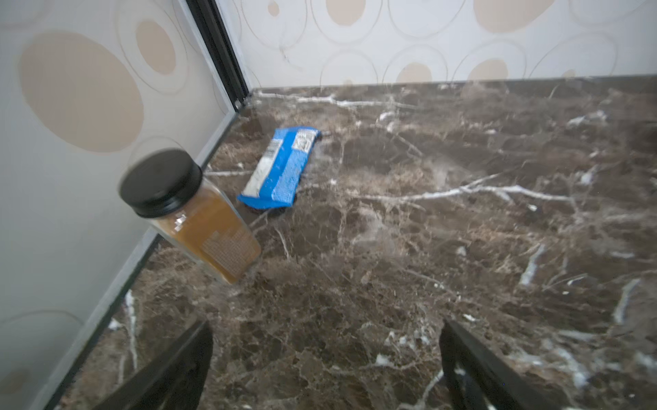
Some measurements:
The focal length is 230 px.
What is the maximum extent of the spice jar? [inches]
=> 4.1 in.
Find the distance between the blue wrapper and the camera. [inches]
=> 9.6 in.
How far does the spice jar seen at (165,188) sit from the blue wrapper seen at (270,190)? [inches]
=> 4.7 in.
